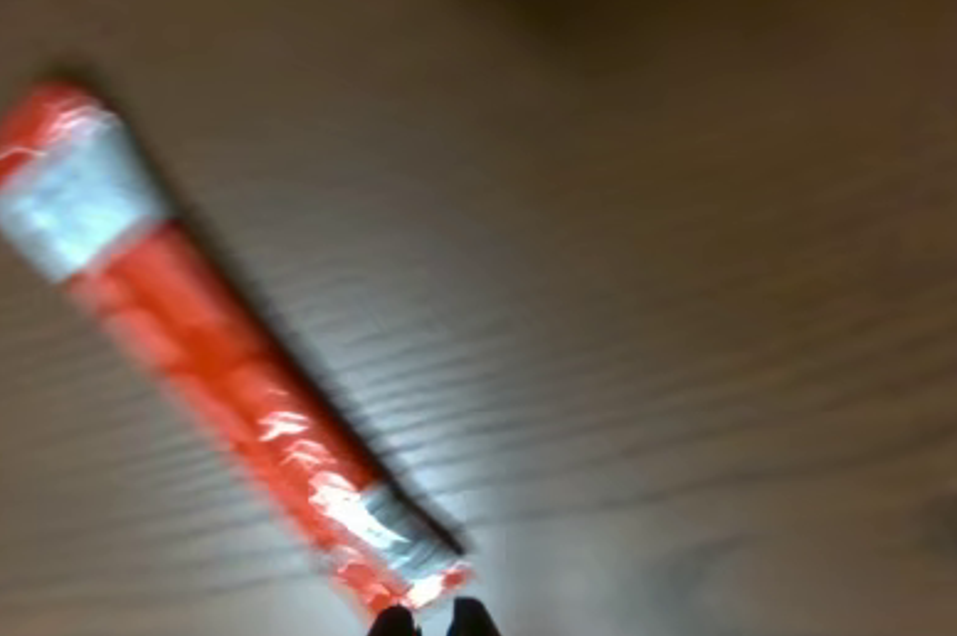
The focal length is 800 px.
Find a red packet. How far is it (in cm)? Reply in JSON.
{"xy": [72, 200], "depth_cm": 18.7}
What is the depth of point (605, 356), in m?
0.196
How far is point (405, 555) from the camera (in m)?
0.216
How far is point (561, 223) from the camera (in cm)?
18.4
